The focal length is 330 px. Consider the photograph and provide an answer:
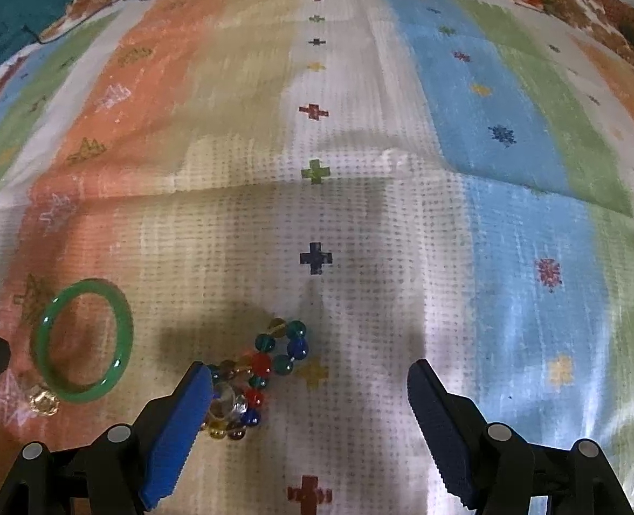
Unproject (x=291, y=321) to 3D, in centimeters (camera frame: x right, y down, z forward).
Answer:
(-1.2, 3.0, 15.2)

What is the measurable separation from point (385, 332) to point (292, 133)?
13.2 cm

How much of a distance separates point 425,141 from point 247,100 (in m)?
0.13

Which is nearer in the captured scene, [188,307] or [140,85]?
[188,307]

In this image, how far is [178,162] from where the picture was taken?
19.5 centimetres

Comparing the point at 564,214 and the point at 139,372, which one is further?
the point at 564,214

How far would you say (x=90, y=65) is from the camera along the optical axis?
268 mm

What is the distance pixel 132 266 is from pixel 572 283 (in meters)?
0.26

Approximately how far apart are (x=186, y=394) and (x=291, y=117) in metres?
0.18

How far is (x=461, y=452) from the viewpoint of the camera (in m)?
0.07

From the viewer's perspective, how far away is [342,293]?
15.6 cm

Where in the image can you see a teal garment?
(13, 15)

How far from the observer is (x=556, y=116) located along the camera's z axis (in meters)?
0.23

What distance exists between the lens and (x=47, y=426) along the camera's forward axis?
0.13m

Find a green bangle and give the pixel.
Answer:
(84,340)

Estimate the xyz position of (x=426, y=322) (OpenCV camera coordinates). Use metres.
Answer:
(0.052, 0.030, 0.149)

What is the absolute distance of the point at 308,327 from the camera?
0.495 feet

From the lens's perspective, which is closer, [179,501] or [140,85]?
[179,501]

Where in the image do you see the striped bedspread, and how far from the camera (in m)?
(424, 193), 0.175 m

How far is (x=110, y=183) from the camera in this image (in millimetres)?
192
